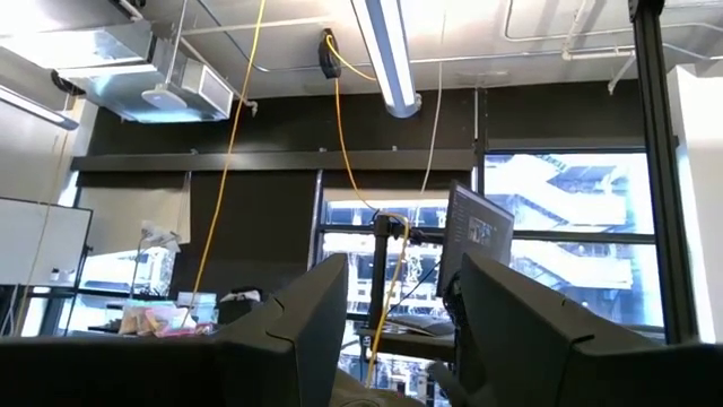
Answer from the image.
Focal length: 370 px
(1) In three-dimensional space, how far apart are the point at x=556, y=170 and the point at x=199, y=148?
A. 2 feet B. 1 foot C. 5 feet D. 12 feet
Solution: D
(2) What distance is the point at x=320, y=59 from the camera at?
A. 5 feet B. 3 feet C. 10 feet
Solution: C
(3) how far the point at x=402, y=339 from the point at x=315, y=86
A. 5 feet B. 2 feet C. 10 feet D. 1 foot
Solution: C
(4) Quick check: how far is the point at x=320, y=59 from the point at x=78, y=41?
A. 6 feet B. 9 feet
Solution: A
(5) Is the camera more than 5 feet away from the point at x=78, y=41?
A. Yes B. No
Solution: A
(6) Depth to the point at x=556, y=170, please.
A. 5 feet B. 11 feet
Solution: B
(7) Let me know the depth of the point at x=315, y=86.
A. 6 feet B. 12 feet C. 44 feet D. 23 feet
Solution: B
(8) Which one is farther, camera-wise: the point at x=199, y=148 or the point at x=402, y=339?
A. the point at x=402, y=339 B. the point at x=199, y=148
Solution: B
